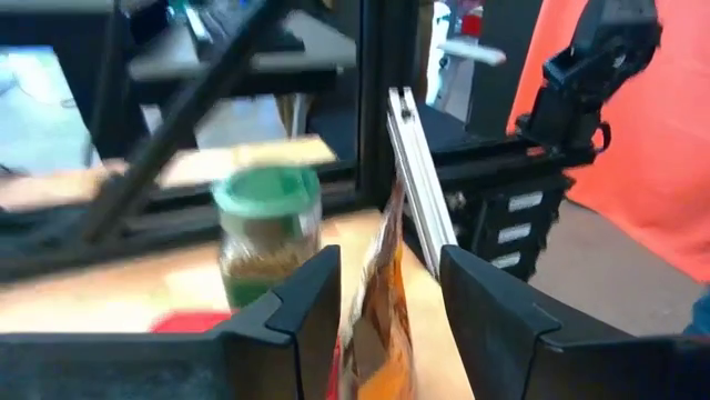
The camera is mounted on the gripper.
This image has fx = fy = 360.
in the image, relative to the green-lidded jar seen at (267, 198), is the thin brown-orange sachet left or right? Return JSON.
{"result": "right"}

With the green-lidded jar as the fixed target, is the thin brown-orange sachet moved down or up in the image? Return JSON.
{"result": "up"}

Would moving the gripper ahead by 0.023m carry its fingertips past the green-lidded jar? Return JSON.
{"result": false}

